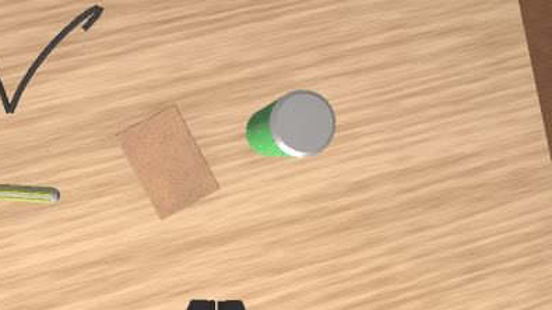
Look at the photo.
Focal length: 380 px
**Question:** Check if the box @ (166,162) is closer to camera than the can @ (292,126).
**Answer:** no

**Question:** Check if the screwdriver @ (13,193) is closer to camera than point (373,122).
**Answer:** yes

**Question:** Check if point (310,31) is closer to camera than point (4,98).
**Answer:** no

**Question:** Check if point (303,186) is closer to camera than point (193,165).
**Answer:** no

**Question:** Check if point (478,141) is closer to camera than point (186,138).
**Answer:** no

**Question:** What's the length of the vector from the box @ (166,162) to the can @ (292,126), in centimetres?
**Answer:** 12.6 cm

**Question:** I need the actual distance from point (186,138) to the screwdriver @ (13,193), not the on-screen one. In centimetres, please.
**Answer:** 19.0 cm

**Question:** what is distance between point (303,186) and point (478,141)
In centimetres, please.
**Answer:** 21.9 cm

